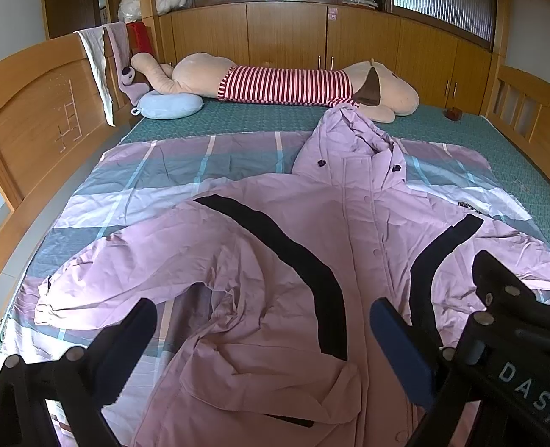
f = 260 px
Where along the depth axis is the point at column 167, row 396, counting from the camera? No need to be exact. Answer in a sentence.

Relative to the camera, the point at column 167, row 396 sits at a depth of 22 centimeters.

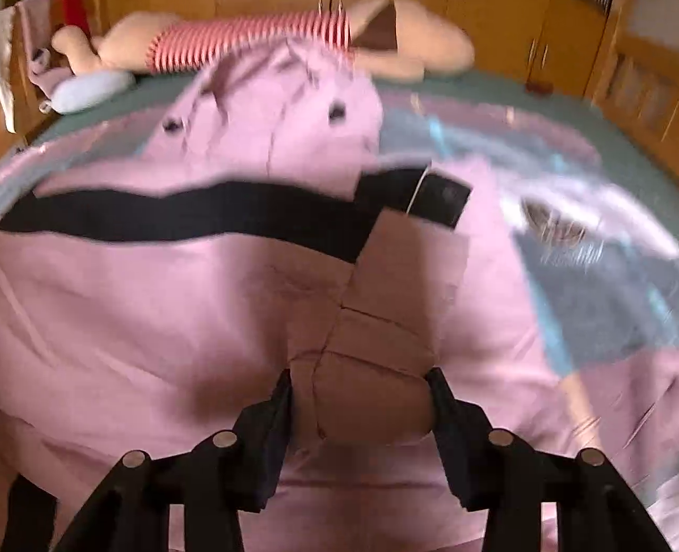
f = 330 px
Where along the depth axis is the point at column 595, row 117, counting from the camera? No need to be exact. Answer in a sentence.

Relative to the camera, the point at column 595, row 117 sits at a depth of 77 centimeters.

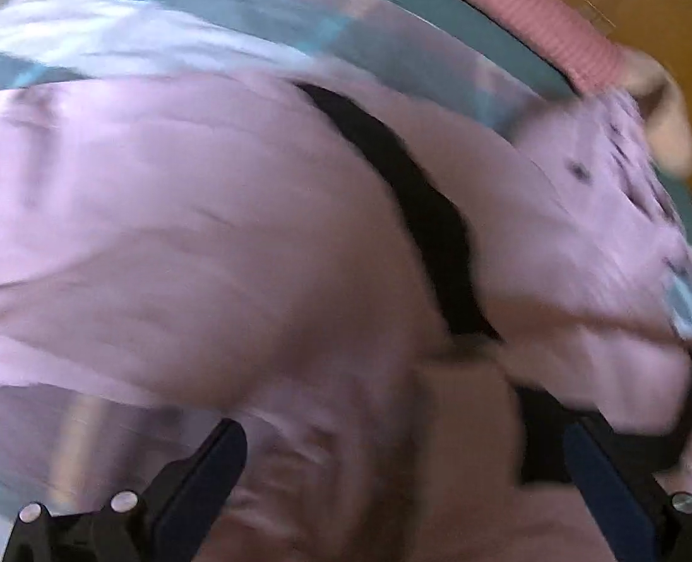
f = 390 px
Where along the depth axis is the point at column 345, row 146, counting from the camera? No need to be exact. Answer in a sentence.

Relative to the camera, the point at column 345, row 146 sits at a depth of 20 centimeters.

